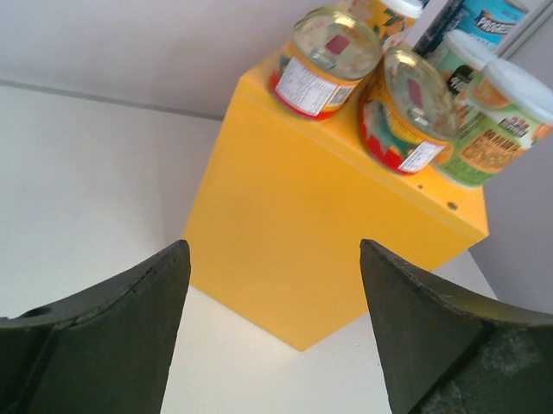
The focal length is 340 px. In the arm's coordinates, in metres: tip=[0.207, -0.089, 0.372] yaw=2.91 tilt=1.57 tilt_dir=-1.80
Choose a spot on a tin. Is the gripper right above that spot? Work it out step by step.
Tin: at (505, 105)
Where the gripper would land: (161, 398)
Error right in the image ≈ 0.167 m
Error up in the image ≈ 0.137 m
Image right, in the arm's axes = (cos(yaw), sin(yaw)) = (cos(2.91), sin(2.91)) = (-0.973, 0.230)
Image up, in the arm's axes = (-sin(yaw), cos(yaw)) = (-0.230, -0.973)
Move = error right * image right + error up * image up = 0.167 * (-0.973, 0.230) + 0.137 * (-0.230, -0.973) = (-0.194, -0.095) m
Goal = tip + move = (0.207, -0.089) + (-0.194, -0.095) = (0.013, -0.184) m
Length of the move = sqrt((-0.194)^2 + (-0.095)^2) = 0.216 m
Lined up (within 0.02 m)? 0.216 >= 0.02, so no
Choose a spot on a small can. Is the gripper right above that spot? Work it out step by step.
Small can: at (333, 51)
Where the gripper would land: (161, 398)
Error right in the image ≈ 0.042 m
Error up in the image ≈ 0.184 m
Image right, in the arm's axes = (cos(yaw), sin(yaw)) = (cos(2.91), sin(2.91)) = (-0.973, 0.230)
Image up, in the arm's axes = (-sin(yaw), cos(yaw)) = (-0.230, -0.973)
Move = error right * image right + error up * image up = 0.042 * (-0.973, 0.230) + 0.184 * (-0.230, -0.973) = (-0.083, -0.169) m
Goal = tip + move = (0.207, -0.089) + (-0.083, -0.169) = (0.124, -0.258) m
Length of the move = sqrt((-0.083)^2 + (-0.169)^2) = 0.188 m
Lined up (within 0.02 m)? 0.188 >= 0.02, so no
